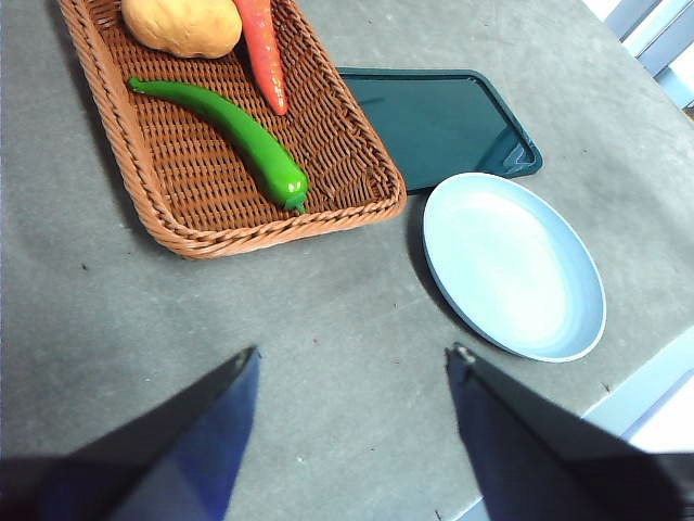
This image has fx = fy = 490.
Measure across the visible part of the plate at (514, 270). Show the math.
Physical span ≈ 19.0 cm
Edge pixels: (434, 189), (592, 348)
Span in pixels = sqrt((592 - 434)^2 + (348 - 189)^2) = 224 px
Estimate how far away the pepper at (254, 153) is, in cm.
38.5
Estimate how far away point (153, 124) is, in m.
0.375
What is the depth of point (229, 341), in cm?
32.5
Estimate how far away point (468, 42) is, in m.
0.678
